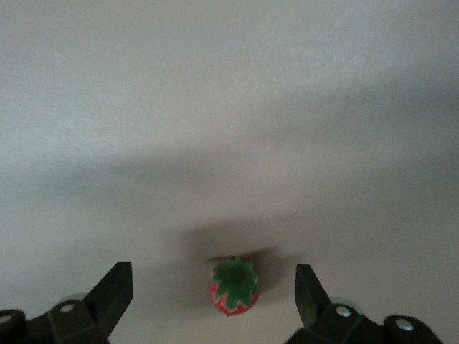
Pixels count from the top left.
How far would the fingers have to move in a straight line to touch the strawberry at pixel (233, 286) in mm? Roughly is fine.
13
